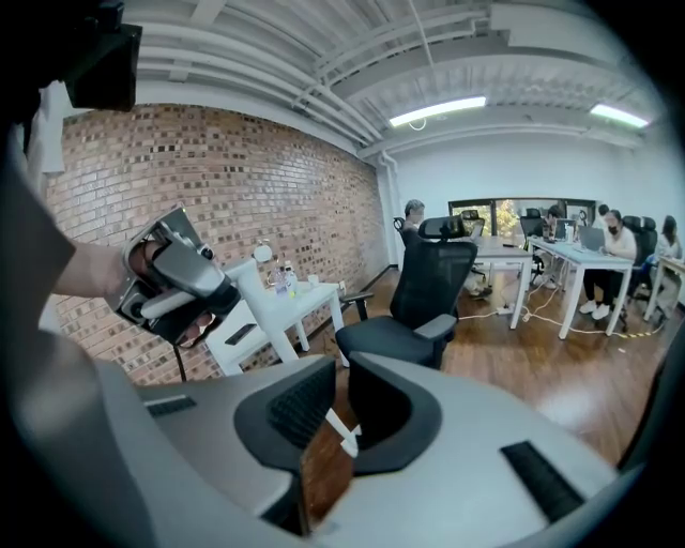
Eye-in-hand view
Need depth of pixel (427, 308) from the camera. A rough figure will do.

35 inches.

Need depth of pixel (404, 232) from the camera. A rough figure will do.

68 inches.

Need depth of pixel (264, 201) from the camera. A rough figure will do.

50 inches.

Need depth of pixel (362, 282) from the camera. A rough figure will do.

103 inches.

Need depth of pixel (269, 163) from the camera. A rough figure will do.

49 inches.

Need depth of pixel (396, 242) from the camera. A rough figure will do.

125 inches.

